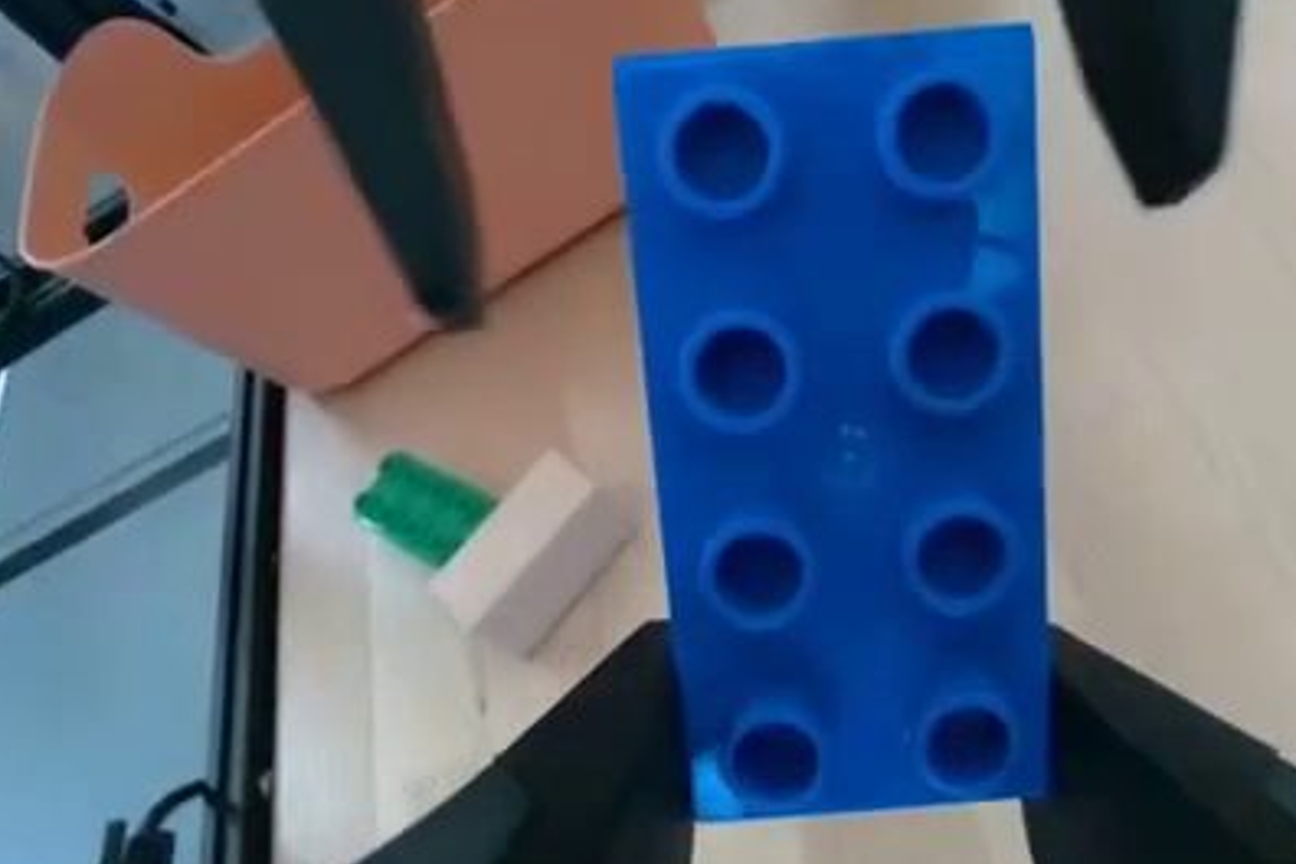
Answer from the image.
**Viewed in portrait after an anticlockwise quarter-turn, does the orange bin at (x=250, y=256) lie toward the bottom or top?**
Bottom.

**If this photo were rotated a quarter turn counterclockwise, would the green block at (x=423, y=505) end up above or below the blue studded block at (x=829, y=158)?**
Below.

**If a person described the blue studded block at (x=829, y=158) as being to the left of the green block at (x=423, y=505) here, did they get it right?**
No.

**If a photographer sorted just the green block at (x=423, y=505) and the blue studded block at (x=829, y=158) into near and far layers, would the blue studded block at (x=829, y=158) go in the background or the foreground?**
The foreground.

